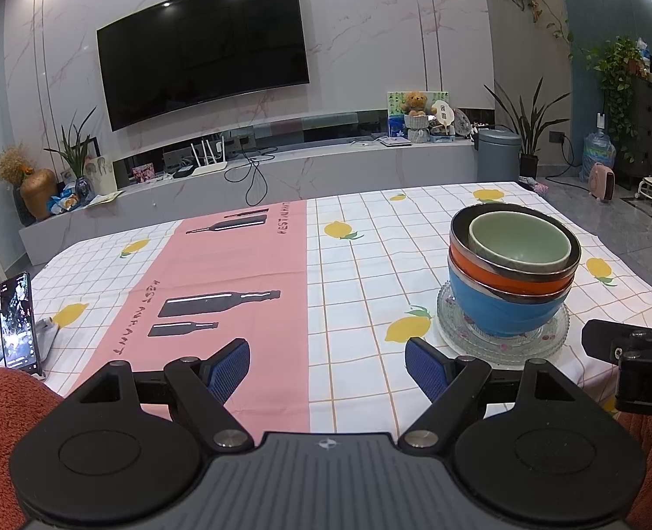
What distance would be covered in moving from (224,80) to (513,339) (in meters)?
1.749

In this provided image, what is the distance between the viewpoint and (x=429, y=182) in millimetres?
1657

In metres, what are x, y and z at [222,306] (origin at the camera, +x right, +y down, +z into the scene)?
(-0.131, 0.052, 0.396)

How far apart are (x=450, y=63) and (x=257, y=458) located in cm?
205.1

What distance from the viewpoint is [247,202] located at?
1647mm

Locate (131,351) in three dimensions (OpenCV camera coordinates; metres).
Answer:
(-0.233, 0.104, 0.331)

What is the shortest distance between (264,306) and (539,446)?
1.180ft

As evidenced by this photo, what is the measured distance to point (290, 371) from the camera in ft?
0.966

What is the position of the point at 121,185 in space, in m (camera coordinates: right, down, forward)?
(-1.337, -0.523, 1.780)

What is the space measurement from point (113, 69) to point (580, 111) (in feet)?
10.073

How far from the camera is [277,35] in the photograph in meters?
1.356

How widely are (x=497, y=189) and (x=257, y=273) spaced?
1.820ft

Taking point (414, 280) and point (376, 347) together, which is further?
point (414, 280)

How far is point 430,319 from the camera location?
0.332 meters

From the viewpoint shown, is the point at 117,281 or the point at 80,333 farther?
the point at 117,281

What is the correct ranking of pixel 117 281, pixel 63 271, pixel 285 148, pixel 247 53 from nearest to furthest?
pixel 117 281 < pixel 63 271 < pixel 247 53 < pixel 285 148

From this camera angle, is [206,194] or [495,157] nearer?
[495,157]

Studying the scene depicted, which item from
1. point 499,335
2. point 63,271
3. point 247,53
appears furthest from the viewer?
point 247,53

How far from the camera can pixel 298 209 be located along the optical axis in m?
0.645

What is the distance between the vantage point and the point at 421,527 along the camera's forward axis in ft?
0.120

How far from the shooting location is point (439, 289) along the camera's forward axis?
376 mm

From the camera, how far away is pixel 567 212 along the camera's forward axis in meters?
1.393

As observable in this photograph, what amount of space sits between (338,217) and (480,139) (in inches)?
50.08
